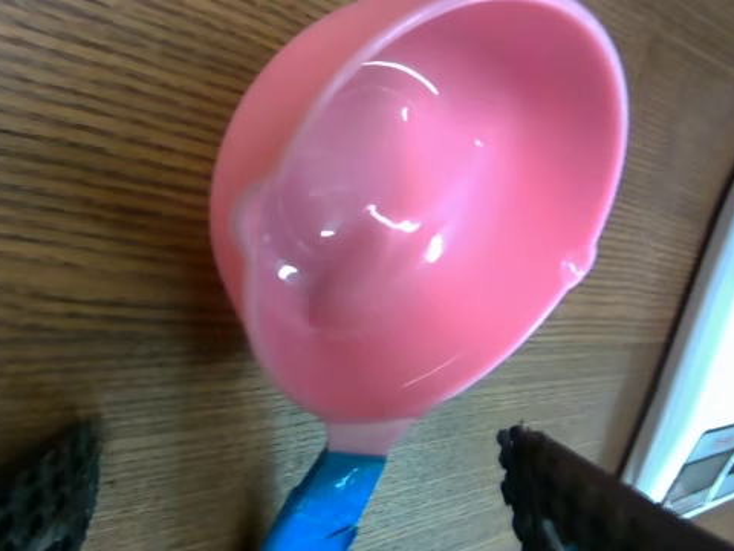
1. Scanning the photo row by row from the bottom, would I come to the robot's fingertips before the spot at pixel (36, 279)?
yes
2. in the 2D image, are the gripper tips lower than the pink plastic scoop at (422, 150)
yes
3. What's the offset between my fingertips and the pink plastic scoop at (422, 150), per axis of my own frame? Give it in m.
right 0.024; up 0.051; forward 0.032
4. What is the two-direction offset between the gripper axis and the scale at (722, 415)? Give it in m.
right 0.174; down 0.071
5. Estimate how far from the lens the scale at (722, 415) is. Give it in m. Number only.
0.207
